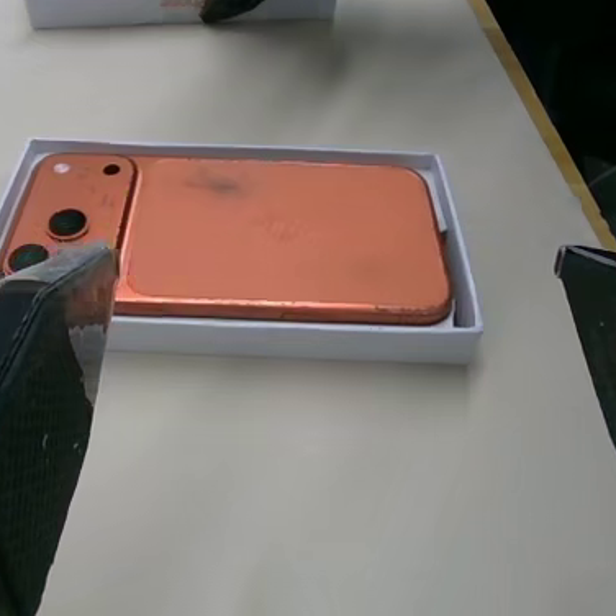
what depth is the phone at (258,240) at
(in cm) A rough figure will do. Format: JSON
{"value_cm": 24}
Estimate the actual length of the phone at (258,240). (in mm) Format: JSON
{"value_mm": 163}
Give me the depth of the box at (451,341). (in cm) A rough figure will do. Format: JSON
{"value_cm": 22}
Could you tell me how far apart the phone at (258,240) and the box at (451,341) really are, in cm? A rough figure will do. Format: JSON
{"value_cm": 8}
